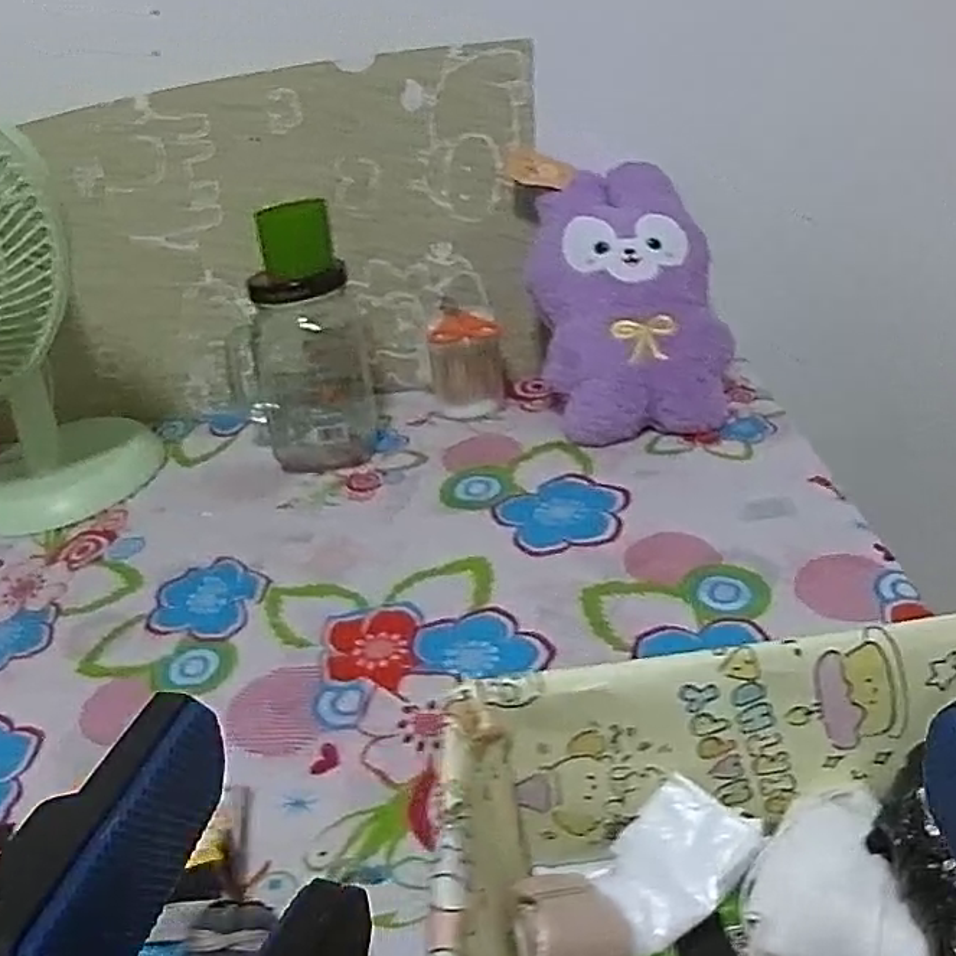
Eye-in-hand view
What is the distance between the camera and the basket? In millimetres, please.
about 270 mm

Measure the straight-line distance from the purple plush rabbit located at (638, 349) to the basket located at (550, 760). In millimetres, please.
about 384 mm

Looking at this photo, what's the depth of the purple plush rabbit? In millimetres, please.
about 610 mm

